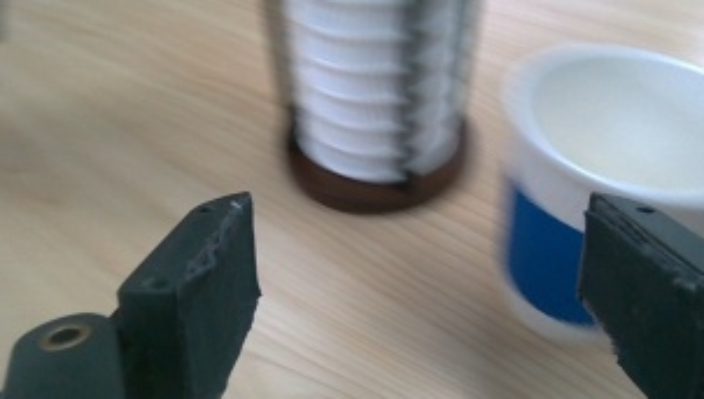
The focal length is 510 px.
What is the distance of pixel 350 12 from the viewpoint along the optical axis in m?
0.20

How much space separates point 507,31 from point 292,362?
0.999ft

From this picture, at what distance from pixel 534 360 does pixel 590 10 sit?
32.9 centimetres

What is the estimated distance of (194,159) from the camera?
28.8cm

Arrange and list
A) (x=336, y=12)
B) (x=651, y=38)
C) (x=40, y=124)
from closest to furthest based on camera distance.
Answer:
(x=336, y=12) < (x=40, y=124) < (x=651, y=38)

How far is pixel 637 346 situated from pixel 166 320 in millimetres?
73

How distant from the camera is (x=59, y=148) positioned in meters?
0.30

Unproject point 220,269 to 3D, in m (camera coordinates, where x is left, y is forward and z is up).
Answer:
(0.021, 0.081, -0.011)

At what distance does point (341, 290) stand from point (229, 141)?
0.13m

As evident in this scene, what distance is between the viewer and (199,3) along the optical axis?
0.44 metres

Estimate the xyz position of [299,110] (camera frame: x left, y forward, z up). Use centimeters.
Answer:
(2.6, 26.1, 4.6)

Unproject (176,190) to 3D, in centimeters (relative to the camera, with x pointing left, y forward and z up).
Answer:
(9.2, 27.1, 0.5)

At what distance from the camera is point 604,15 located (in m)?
0.40

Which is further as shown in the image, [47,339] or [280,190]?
[280,190]

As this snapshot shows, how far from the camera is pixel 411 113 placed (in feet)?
0.74

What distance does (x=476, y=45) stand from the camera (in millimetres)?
371

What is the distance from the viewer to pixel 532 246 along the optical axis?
0.576 ft

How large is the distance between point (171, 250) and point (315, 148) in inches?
7.39

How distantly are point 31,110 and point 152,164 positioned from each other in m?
0.11

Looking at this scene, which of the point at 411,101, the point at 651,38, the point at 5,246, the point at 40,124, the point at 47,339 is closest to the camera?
the point at 47,339

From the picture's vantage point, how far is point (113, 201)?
267 millimetres

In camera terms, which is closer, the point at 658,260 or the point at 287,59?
the point at 658,260

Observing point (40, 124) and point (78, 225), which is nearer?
point (78, 225)
